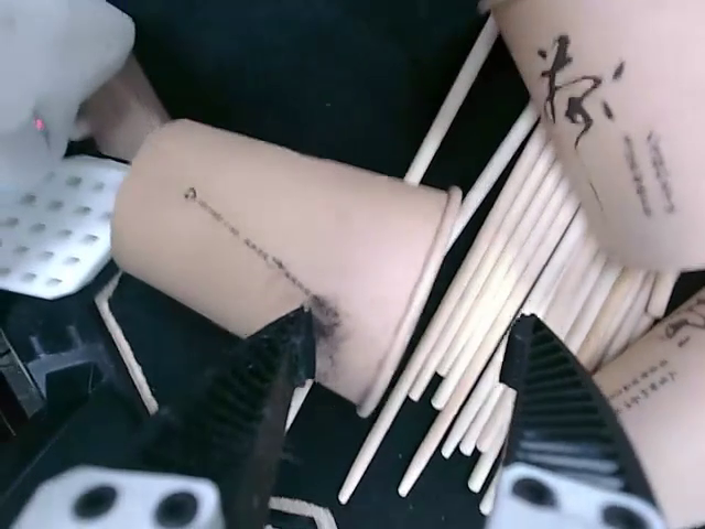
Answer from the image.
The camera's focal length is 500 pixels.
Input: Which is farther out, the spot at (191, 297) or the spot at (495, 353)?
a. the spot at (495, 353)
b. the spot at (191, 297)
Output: a
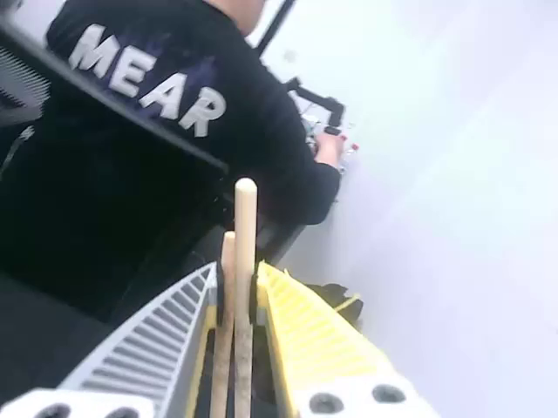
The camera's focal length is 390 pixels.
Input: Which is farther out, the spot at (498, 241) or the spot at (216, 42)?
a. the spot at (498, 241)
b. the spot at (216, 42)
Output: a
